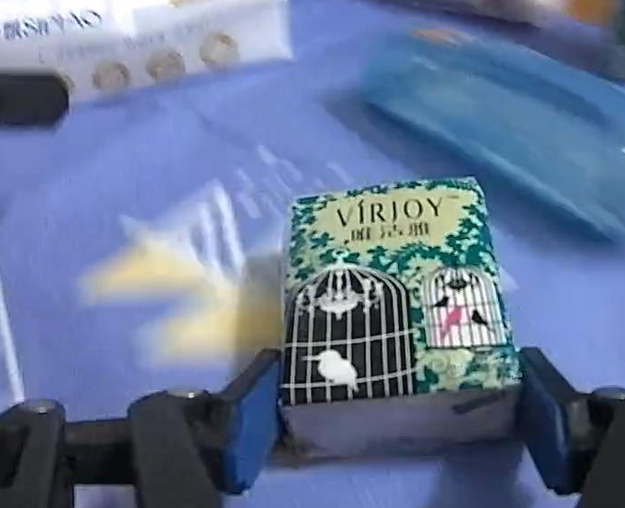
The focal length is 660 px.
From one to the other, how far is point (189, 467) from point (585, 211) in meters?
0.162

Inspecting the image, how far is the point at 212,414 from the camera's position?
10.2 cm

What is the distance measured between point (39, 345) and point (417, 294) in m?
0.114

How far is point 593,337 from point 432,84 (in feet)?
0.397

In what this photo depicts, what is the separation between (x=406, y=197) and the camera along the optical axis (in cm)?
15.5

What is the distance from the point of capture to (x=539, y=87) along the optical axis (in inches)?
8.98

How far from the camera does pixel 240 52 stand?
31.9cm

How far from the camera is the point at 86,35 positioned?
0.284m

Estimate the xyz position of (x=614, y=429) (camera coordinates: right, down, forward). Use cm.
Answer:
(4.0, 2.4, 8.2)

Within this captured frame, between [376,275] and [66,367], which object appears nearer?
[376,275]

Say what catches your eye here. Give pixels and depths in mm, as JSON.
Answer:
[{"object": "small tissue pack", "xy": [396, 303], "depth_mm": 134}]

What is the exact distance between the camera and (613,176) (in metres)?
0.198

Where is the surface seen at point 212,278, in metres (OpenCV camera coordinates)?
(-0.030, 0.008, 0.201)

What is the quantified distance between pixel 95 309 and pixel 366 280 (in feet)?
0.310

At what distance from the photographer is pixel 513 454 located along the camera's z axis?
0.141 meters

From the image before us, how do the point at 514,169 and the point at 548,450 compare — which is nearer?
the point at 548,450

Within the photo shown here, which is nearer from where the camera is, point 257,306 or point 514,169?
point 257,306

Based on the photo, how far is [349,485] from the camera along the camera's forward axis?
0.139 m
